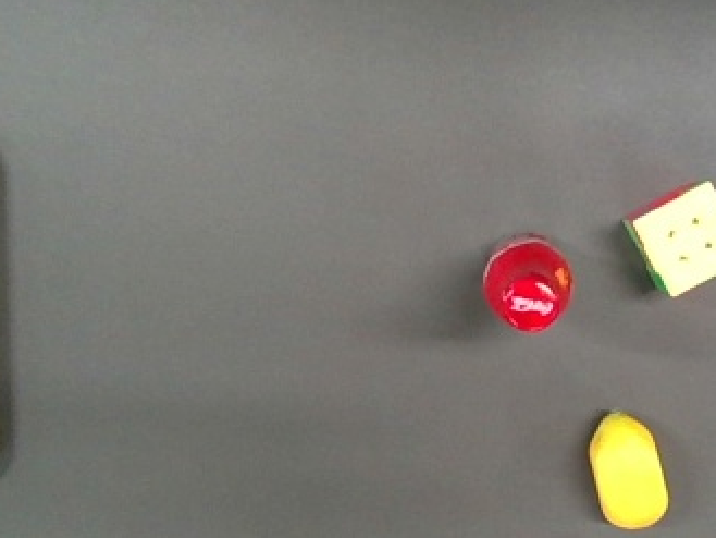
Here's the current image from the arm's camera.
- Let me know the depth of the spot at pixel (551, 149). Tell me briefly.
- Its depth is about 58.1 cm.
- Is the spot at pixel (310, 186) in excess of 85 cm from the lens? Write 1 for yes and 0 for no.
- 0
- How far apart, point to point, are the spot at pixel (697, 443) and the spot at pixel (85, 406)? Tell me briefly.
- roughly 45.2 cm
- Compute the depth of the spot at pixel (35, 308) in camera coordinates. Tell me briefly.
- Roughly 64.8 cm.
- In this picture, how far from the camera is the spot at pixel (85, 406)? Tell me briefly.
- 65.1 cm or so.
- Where along the depth axis is the spot at pixel (697, 443), counting from the camera? Tell me briefly.
- 58.3 cm from the camera.
- Estimate the distance from the camera to the spot at pixel (305, 447). Tell me briefly.
- Looks like 63.0 cm.
- Distance of the spot at pixel (714, 290) from camera < 24 cm? Write 1 for yes and 0 for no.
- 0
